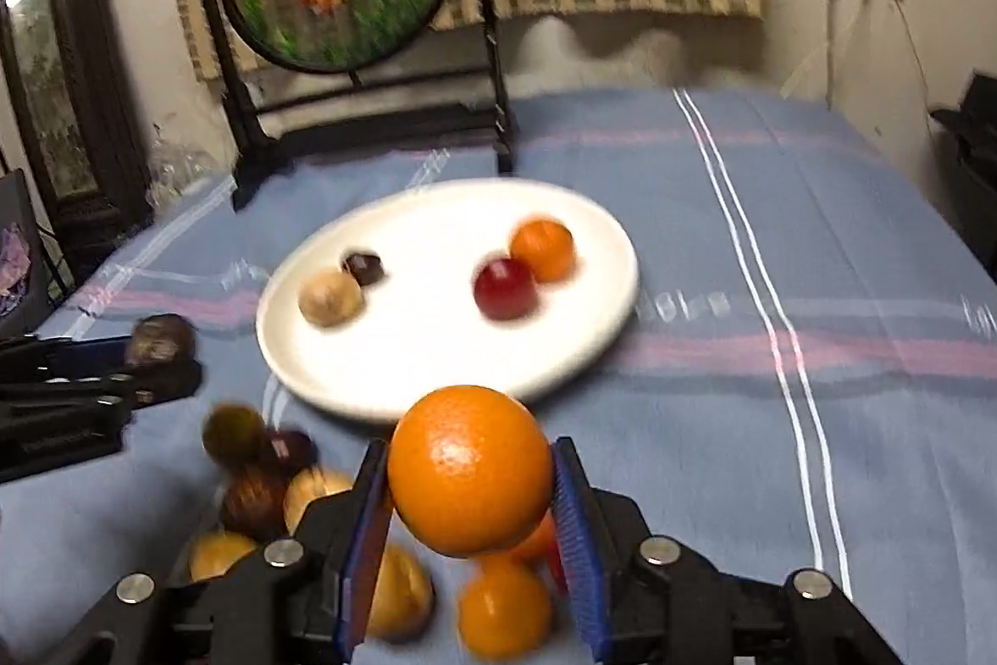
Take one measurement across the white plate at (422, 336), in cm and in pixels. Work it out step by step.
Real span ≈ 24.9 cm
Endpoints: (257, 330), (636, 263)
Span in the image = √((636 - 257)² + (330 - 263)²) = 385 px
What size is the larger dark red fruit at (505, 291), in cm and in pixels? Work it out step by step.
Real span ≈ 3.8 cm
Endpoints: (505, 257), (505, 320)
Span in the image = 320 - 257 = 63 px
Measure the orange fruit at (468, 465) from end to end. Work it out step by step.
Real span ≈ 3.6 cm
Endpoints: (455, 386), (484, 552)
Span in the image = √((484 - 455)² + (552 - 386)²) = 169 px
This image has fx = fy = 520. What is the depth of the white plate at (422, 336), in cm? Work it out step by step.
Distance = focal length × real span / span in the image = 520 × 24.9 / 385 = 33.6 cm
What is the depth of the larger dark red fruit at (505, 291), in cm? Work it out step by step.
Distance = focal length × real span / span in the image = 520 × 3.8 / 63 = 31.4 cm
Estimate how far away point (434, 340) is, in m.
0.332
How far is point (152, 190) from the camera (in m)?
1.280
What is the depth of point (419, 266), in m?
0.400
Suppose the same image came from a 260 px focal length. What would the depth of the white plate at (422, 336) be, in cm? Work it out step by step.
Distance = focal length × real span / span in the image = 260 × 24.9 / 385 = 16.8 cm
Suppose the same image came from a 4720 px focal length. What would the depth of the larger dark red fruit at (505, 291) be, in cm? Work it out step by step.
Distance = focal length × real span / span in the image = 4720 × 3.8 / 63 = 284.7 cm
